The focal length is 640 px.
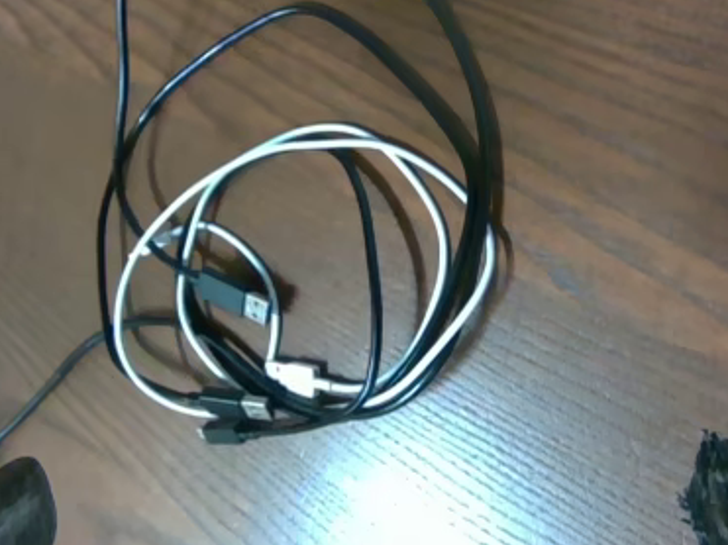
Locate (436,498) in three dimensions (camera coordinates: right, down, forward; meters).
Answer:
(0.029, 0.091, 0.253)

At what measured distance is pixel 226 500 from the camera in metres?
0.300

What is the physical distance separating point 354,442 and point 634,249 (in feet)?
0.446

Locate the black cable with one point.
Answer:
[468, 75]

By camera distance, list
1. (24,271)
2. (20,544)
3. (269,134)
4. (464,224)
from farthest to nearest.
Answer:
(24,271) → (269,134) → (464,224) → (20,544)

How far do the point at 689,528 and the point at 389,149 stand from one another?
0.177 m

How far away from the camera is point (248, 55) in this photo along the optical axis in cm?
30.6

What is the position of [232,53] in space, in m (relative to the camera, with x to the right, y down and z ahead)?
(-0.064, -0.106, 0.310)

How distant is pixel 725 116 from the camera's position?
8.48 inches

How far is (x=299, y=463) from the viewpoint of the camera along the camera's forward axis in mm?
283

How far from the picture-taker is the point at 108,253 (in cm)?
34.2

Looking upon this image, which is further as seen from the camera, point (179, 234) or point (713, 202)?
point (179, 234)

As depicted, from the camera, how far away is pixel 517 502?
239mm

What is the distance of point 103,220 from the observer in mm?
343

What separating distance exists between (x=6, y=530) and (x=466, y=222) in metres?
0.195

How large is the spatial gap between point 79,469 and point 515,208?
0.273 m

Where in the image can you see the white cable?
[318,136]

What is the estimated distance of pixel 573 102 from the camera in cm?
23.7

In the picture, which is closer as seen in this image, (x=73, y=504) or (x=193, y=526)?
(x=193, y=526)
